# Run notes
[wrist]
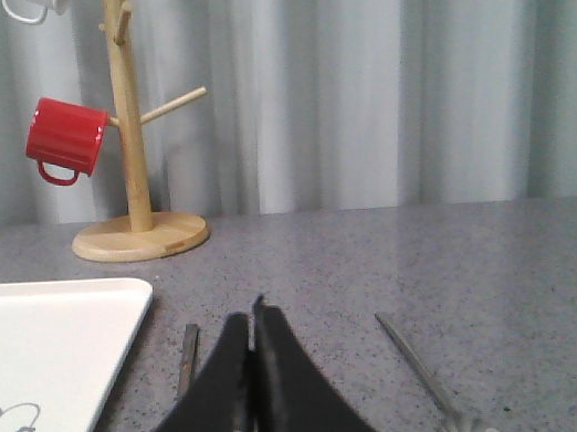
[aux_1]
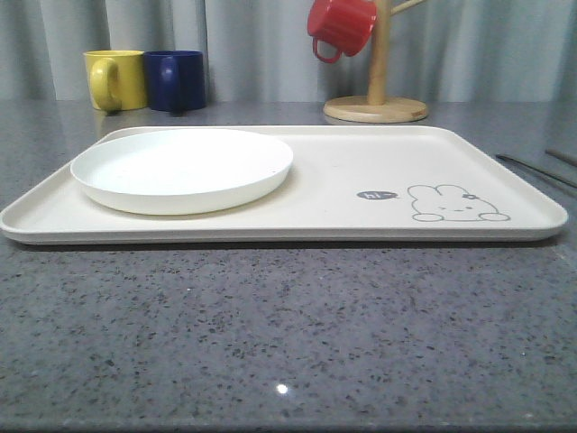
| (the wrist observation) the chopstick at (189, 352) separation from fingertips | 26.3 cm |
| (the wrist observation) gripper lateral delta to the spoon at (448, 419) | right: 9.9 cm |
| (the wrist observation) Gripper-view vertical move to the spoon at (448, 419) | down |
